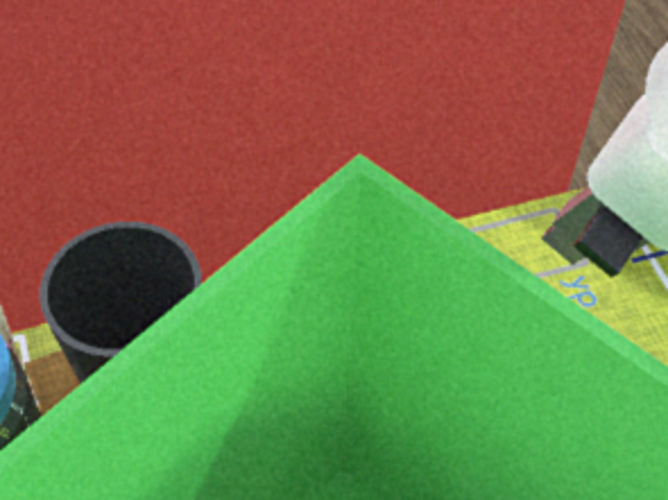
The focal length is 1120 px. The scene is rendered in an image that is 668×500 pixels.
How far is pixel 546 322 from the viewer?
330 mm

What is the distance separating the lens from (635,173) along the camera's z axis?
0.408 m

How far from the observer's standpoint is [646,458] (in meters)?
0.337

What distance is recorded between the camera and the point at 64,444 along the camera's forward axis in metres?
0.304

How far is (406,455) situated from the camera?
462 millimetres

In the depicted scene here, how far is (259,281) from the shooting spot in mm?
339
